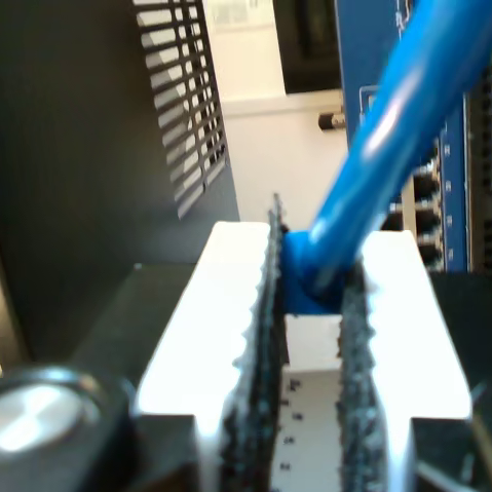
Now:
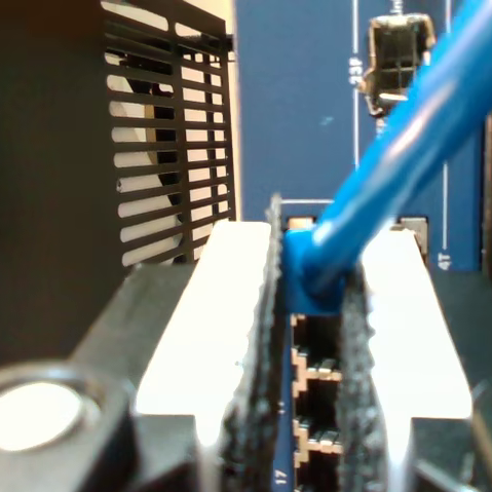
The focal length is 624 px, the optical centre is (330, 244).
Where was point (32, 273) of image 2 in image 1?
[121, 177]
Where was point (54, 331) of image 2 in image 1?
[138, 218]
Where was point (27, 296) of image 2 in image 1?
[121, 194]
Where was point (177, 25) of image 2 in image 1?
out of view
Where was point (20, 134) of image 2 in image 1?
[100, 73]
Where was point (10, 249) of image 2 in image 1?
[108, 160]
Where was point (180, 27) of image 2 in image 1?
out of view
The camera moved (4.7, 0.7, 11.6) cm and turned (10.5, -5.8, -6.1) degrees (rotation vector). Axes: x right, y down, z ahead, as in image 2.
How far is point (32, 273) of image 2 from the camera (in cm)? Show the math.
Same point in image 1: (121, 177)
Lens distortion: small
With the camera's turn undone = (121, 177) rotated by (-10.5, 5.8, 6.1) degrees = (192, 274)
Parallax in x = 192 - 32 = 160 px
Pixels from centre = 192 - 330 = -138 px
Depth = (focal length * move right - pixels from centre * move ahead) / parallax = (624 * 4.7 - (-138) * 11.6) / 160 = (2932.8 - (-1600.8)) / 160 = 4533.6 / 160 = 28.3 cm
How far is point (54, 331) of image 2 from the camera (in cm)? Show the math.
Same point in image 1: (138, 218)
Lens distortion: small
With the camera's turn undone = (138, 218) rotated by (-10.5, 5.8, 6.1) degrees = (202, 315)
Parallax in x = 202 - 54 = 148 px
Pixels from centre = 202 - 330 = -128 px
Depth = (focal length * move right - pixels from centre * move ahead) / parallax = (624 * 4.7 - (-128) * 11.6) / 148 = (2932.8 - (-1484.8)) / 148 = 4417.6 / 148 = 29.8 cm
